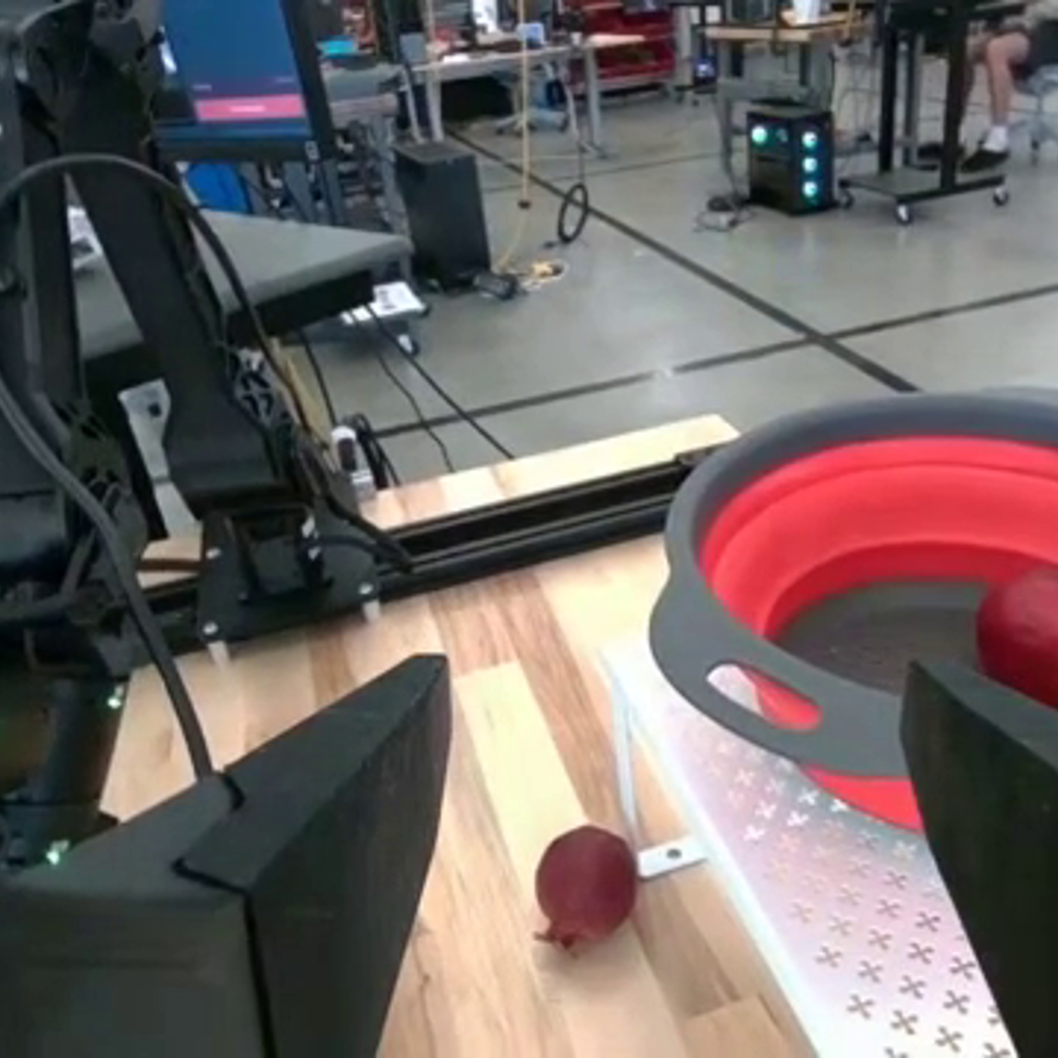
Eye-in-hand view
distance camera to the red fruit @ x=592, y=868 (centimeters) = 42.6
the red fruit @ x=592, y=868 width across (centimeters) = 4.5
